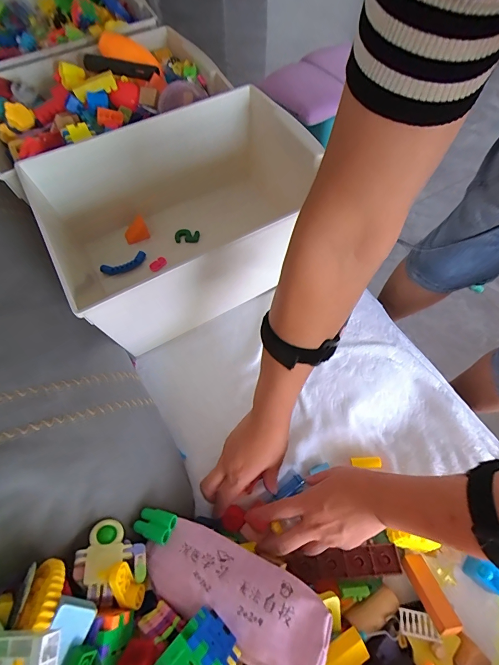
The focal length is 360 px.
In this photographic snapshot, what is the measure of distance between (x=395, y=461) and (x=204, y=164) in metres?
0.606

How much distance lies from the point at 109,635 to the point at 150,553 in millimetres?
81

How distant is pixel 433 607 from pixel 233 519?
24.2 centimetres

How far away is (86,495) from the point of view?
0.369 meters

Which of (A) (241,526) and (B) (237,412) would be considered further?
(B) (237,412)

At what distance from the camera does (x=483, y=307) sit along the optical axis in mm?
1102

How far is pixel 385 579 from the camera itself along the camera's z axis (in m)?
0.416

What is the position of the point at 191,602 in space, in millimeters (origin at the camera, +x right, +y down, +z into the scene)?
(-55, 257, 345)

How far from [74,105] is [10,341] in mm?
452

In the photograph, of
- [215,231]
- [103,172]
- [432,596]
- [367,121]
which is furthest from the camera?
[215,231]

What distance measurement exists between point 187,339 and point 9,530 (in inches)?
13.03

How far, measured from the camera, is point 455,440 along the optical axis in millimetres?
506

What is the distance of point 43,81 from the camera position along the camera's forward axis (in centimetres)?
72.1

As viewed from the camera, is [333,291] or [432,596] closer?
[333,291]

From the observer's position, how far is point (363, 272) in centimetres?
29.5

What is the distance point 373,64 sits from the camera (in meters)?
0.206

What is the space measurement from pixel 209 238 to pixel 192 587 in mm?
531

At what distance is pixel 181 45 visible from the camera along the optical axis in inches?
28.75

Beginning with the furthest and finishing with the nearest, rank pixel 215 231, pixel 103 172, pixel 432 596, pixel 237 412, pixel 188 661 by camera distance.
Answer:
pixel 215 231, pixel 103 172, pixel 237 412, pixel 432 596, pixel 188 661

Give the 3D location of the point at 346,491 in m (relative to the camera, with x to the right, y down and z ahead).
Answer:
(0.104, 0.170, 0.381)

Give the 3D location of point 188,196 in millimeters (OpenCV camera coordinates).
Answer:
(-120, -268, 698)

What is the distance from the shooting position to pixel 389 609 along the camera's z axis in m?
0.398

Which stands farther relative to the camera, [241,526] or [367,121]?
[241,526]
